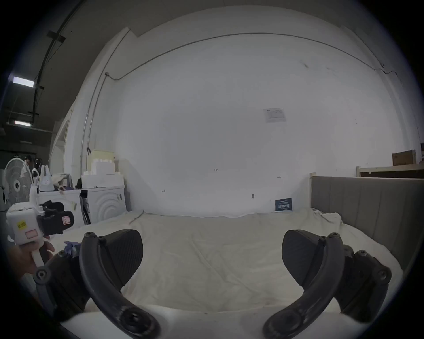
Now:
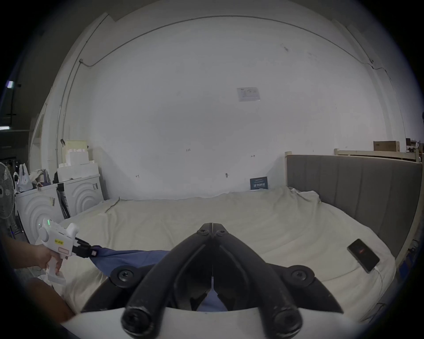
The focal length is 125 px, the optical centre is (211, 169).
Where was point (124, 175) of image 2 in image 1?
[150, 189]
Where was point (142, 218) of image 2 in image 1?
[169, 234]
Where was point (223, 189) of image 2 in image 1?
[249, 210]
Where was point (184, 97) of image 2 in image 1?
[212, 117]
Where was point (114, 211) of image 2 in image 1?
[138, 223]
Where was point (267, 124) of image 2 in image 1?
[292, 145]
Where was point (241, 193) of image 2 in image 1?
[266, 215]
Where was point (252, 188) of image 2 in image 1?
[276, 209]
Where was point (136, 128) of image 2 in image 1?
[164, 145]
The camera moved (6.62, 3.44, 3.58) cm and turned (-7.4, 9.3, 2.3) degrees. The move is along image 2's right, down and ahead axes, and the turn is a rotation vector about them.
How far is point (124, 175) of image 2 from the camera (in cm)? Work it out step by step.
Match in image 1: (150, 189)
Lens distortion: too large to triangulate
Estimated depth ~ 128.0 cm
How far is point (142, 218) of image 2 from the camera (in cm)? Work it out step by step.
Match in image 1: (169, 234)
Lens distortion: too large to triangulate
Estimated depth ~ 72.6 cm
